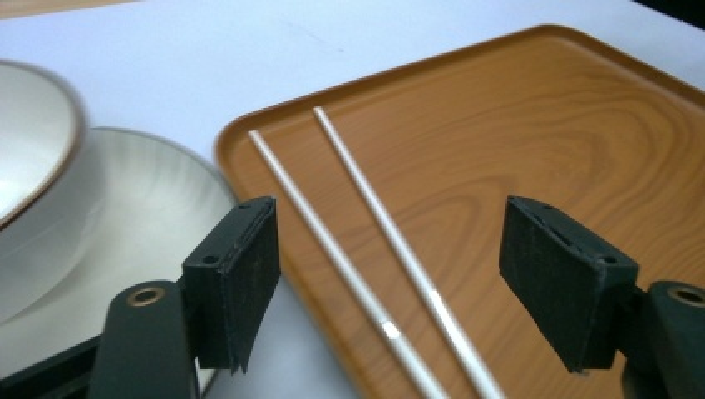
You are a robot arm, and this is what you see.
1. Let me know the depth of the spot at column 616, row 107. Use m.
The depth is 0.296 m.
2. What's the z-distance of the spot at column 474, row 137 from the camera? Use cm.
Depth: 25.3 cm.
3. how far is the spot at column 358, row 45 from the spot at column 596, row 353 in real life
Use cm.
Estimated: 31.0 cm.
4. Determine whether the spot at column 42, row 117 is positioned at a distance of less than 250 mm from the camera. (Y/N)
Y.
